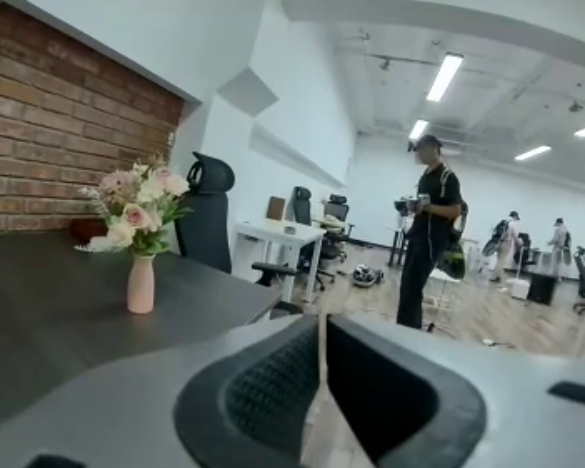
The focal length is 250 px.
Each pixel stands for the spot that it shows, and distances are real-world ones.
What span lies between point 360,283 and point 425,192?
5.663 feet

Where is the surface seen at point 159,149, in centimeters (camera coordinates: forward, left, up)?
(115.3, 68.1, 40.6)

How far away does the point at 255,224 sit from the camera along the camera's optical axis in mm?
2021

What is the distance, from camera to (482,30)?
2.772 feet

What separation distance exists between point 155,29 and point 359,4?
1.030 metres

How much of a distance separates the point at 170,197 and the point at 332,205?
165.96 inches

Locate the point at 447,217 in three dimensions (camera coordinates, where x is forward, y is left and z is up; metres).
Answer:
(1.721, -1.188, 0.098)

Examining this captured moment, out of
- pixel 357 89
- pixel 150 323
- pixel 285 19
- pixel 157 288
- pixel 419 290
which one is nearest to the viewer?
pixel 150 323

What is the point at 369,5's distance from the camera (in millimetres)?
955

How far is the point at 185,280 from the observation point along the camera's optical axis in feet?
2.471

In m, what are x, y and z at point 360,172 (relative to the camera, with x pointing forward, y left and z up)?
(5.418, -1.548, 1.384)

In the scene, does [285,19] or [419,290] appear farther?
[419,290]

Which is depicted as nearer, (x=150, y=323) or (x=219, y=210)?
(x=150, y=323)

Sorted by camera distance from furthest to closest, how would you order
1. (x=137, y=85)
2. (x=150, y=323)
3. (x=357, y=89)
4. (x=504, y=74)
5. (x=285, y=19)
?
(x=357, y=89) > (x=504, y=74) > (x=285, y=19) > (x=137, y=85) > (x=150, y=323)

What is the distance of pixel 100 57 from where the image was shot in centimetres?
70.1

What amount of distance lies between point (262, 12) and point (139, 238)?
4.124 feet

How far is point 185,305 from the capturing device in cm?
61.4

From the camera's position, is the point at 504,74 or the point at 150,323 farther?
the point at 504,74

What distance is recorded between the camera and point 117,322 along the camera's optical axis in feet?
1.523

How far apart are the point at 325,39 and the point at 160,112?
238.4 centimetres

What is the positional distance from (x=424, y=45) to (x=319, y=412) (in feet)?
12.191

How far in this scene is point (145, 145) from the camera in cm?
107.0

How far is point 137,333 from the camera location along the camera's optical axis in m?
0.455
